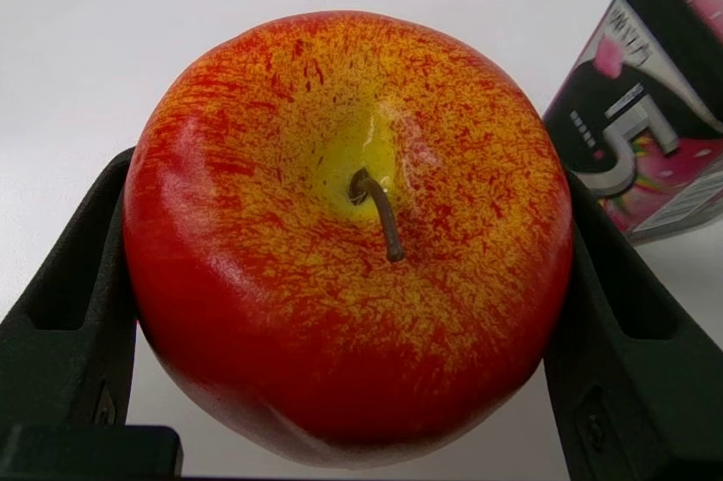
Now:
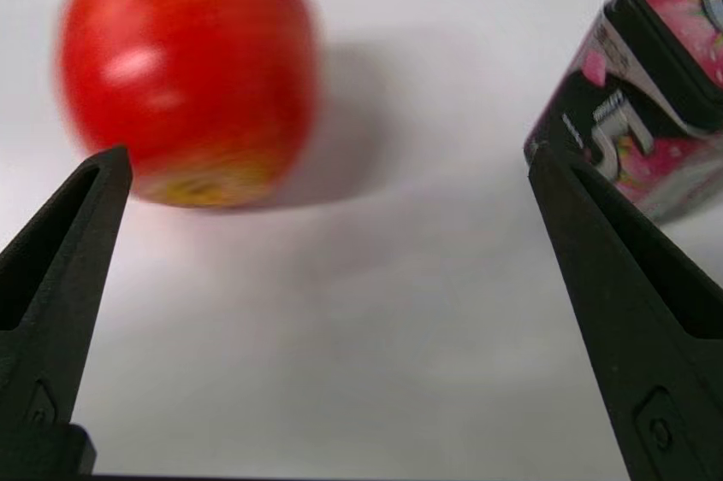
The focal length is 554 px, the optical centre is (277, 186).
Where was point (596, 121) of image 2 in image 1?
[610, 118]
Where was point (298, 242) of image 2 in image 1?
hidden
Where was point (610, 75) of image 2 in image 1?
[627, 66]
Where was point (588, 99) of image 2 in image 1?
[601, 93]
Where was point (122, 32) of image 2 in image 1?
moved
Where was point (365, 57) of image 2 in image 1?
hidden
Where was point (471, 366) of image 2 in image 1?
hidden
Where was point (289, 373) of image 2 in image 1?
hidden
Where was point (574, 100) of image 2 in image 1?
[585, 94]
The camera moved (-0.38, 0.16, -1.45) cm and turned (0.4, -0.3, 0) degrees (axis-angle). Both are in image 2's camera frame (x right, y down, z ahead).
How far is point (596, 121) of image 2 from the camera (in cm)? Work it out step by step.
In image 1: (610, 118)
Lens distortion: small
With the camera's turn undone = (610, 118) rotated by (-0.4, 0.3, 0) degrees = (614, 122)
Parallax in x = 614 - 596 = 18 px
Pixels from centre = 614 - 277 = 337 px
Depth = (focal length × move right - pixels from centre × move ahead) / parallax = (554 × (-0.38) - 337 × (-1.45)) / 18 = (-210.52 - (-488.65)) / 18 = 278.13 / 18 = 15.5 cm
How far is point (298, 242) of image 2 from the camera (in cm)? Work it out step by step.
In image 1: hidden, so can't triangulate
Depth ≈ 19.3 cm
